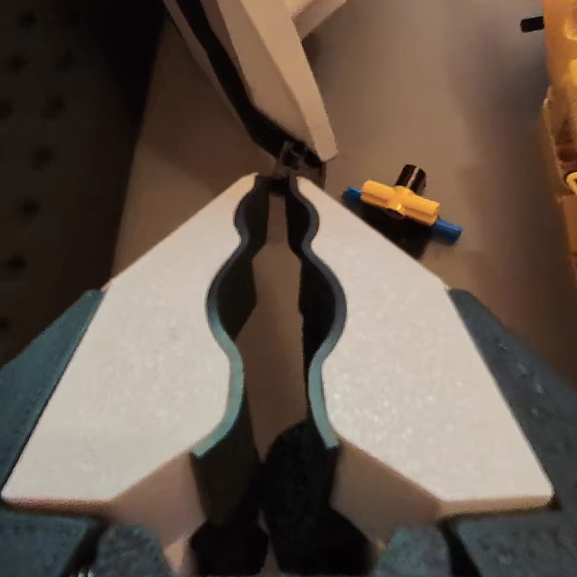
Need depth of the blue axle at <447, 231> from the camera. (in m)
0.176 m.

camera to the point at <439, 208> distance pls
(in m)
0.184 m.

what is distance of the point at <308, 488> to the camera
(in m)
0.168 m.

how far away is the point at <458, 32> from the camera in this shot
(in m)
0.197 m.

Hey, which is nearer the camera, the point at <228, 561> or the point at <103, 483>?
The point at <103, 483>.

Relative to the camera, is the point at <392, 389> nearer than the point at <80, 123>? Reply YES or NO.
YES.

